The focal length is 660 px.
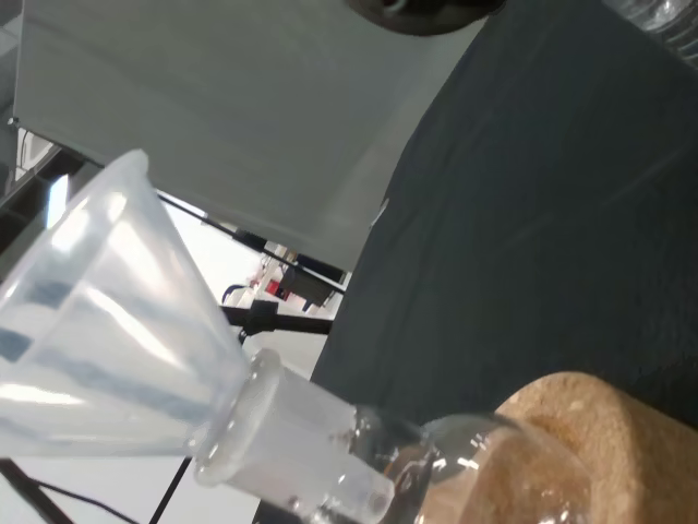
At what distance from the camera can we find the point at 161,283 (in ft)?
0.359

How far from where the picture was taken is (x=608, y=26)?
0.338 metres

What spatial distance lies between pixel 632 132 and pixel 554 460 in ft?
0.534

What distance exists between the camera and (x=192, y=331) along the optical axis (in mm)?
113

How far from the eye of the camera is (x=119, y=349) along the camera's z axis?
103 millimetres

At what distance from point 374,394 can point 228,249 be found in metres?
4.855

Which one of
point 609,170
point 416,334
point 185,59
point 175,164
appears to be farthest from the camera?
point 175,164

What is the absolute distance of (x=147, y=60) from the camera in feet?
4.750

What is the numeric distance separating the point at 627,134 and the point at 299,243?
1.439 meters

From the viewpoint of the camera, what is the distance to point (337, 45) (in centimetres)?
130.5

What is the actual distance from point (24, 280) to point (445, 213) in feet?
1.293

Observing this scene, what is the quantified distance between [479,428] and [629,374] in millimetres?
61

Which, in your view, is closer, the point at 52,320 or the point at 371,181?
the point at 52,320

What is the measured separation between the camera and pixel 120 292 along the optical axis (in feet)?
0.338

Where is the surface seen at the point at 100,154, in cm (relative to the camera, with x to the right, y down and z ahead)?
(-61.8, -26.8, 165.4)

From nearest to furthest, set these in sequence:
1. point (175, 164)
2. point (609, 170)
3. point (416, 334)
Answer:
point (609, 170), point (416, 334), point (175, 164)

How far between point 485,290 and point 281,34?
112.2 centimetres

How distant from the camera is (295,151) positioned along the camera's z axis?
59.65 inches

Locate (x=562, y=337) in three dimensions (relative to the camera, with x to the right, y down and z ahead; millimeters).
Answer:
(69, 24, 218)

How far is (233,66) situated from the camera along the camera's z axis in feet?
4.607

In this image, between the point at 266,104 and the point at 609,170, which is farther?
the point at 266,104

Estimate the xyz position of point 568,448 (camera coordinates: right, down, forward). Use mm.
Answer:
(41, 35, 128)

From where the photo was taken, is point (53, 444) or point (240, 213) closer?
point (53, 444)
